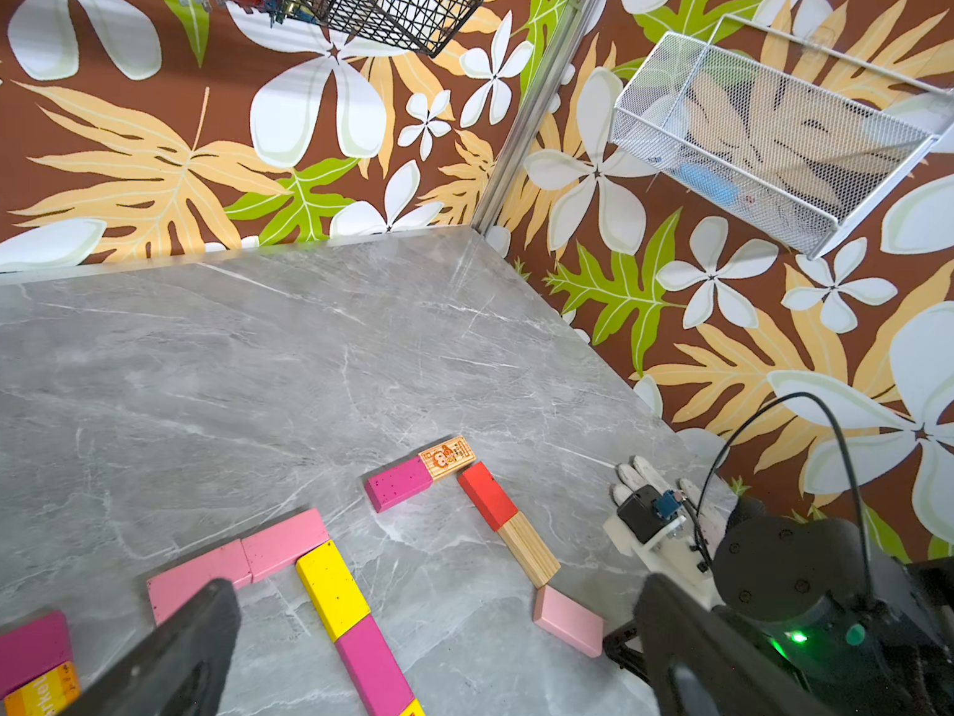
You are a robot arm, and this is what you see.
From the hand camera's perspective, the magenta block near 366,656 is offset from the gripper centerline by 218 mm down.
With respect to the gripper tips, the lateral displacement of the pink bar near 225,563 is 152 mm left.
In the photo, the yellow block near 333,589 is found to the left of the gripper.
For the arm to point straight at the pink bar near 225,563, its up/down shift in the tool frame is 167 mm down.
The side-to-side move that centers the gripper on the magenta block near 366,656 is 49 mm left.
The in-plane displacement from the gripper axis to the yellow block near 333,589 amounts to 77 mm left and 195 mm down.
